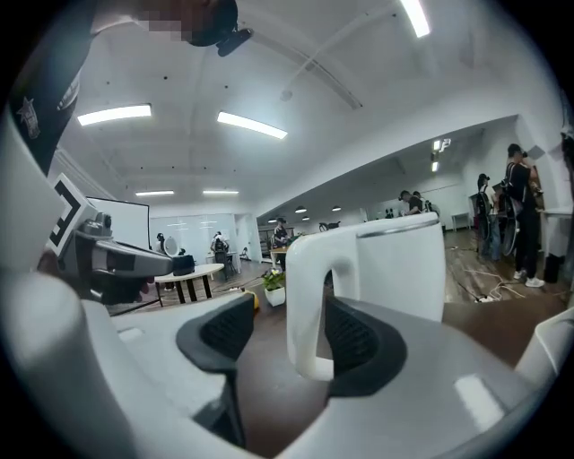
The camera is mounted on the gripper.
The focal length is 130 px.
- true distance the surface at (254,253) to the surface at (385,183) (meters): 6.29
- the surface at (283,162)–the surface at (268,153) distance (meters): 0.57
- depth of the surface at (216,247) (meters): 3.73
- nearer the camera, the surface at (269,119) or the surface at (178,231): surface at (269,119)
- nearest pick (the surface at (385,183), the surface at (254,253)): surface at (385,183)
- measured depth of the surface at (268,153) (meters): 3.84
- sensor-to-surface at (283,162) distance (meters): 4.13
